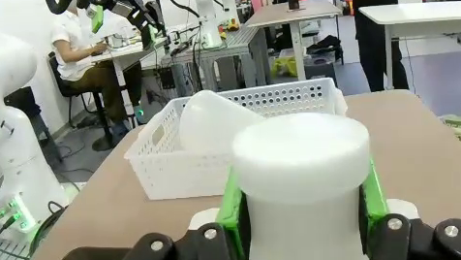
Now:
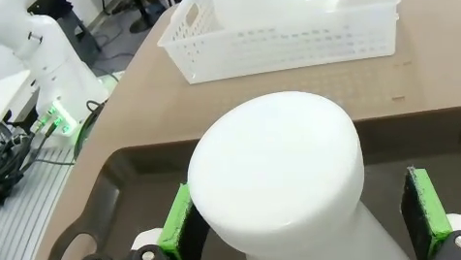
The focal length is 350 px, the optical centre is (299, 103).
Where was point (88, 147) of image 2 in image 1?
[48, 242]
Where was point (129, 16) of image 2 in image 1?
[92, 133]
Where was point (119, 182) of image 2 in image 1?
out of view
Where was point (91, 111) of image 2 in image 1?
[52, 212]
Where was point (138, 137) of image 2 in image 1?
[97, 240]
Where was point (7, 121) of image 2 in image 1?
out of view
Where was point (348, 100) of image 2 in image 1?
hidden
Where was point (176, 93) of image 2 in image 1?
[137, 206]
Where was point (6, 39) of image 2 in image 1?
out of view
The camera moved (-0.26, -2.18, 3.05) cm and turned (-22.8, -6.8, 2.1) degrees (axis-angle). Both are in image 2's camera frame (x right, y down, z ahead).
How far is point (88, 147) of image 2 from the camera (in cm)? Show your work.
In image 1: (48, 242)
Lens distortion: too large to triangulate
Estimated depth ≈ 40.7 cm
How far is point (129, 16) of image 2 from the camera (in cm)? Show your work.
In image 1: (92, 133)
Lens distortion: too large to triangulate
Estimated depth ≈ 307.4 cm
